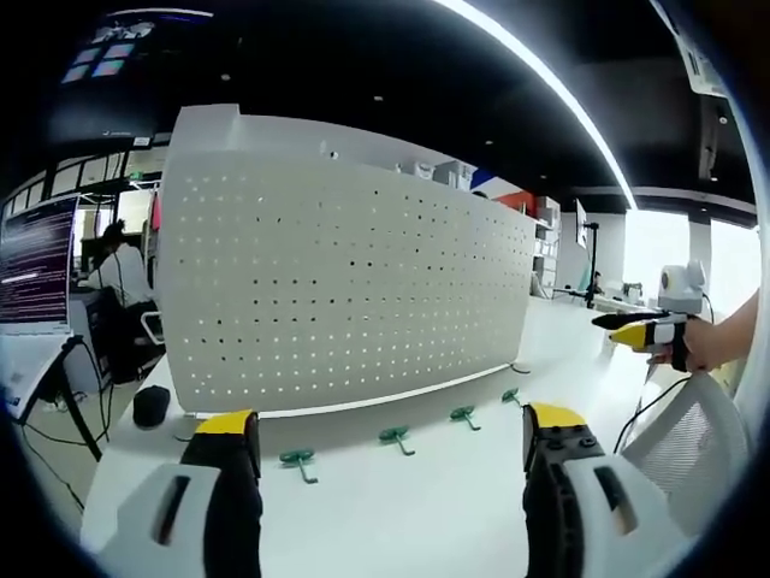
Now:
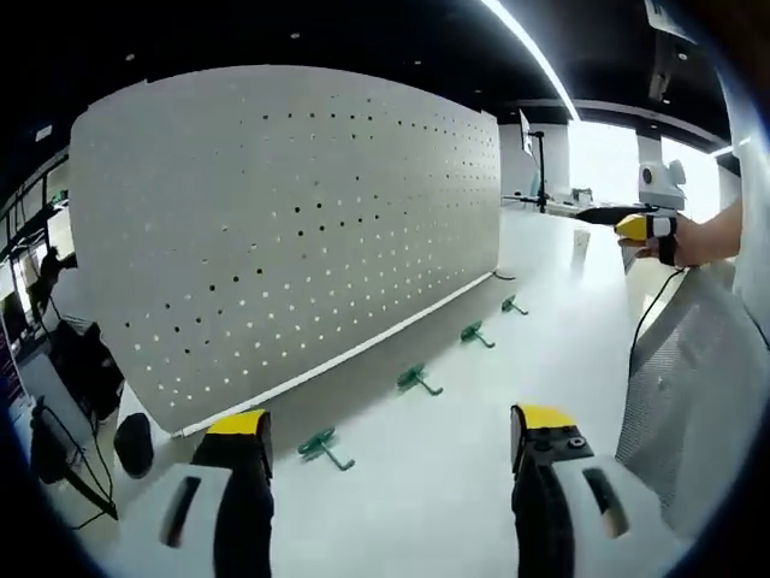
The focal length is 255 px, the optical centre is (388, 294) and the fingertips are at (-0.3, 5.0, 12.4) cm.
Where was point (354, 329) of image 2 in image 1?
[361, 385]
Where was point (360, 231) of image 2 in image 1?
[397, 307]
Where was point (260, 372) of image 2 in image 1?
[274, 395]
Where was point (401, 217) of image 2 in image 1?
[434, 300]
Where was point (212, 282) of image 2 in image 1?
[258, 316]
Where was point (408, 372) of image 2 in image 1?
[390, 431]
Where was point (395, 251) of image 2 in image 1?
[423, 329]
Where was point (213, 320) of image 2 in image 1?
[250, 345]
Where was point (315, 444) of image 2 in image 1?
[294, 458]
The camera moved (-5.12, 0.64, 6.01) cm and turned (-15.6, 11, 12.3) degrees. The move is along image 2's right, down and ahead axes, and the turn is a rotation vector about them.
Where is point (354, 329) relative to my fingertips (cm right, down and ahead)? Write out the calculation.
In image 1: (361, 385)
Lens distortion: small
Without the rotation = (361, 385) rotated by (15.6, -11, -12.3) degrees = (326, 323)
Disparity in x = 326 − 354 = -28 px
Pixels from centre = 326 − 388 = -62 px
Depth = (focal length × move right − pixels from centre × move ahead) / disparity = (255 × (-5.12) − (-62) × 6.01) / (-28) = (-1305.6 − (-372.62)) / (-28) = -932.98 / (-28) = 33.3 cm
Right of the camera ≈ -4.6 cm
Down from the camera ≈ 4.7 cm
Offset = (right, down, depth) − fingertips = (-4.6, 4.7, 33.3) − (-0.3, 5.0, 12.4) = (-4.3, -0.3, 20.9) cm
Would closing now pinch that exact spot? no
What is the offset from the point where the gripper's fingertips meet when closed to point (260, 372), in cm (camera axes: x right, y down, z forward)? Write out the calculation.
In image 1: (274, 395)
Lens distortion: too large to triangulate
Estimated depth ≈ 25.9 cm
Right of the camera ≈ -14.9 cm
Down from the camera ≈ 9.1 cm
Offset = (right, down, depth) − fingertips = (-14.9, 9.1, 25.9) − (-0.3, 5.0, 12.4) = (-14.6, 4.1, 13.5) cm
Would closing now pinch that exact spot? no
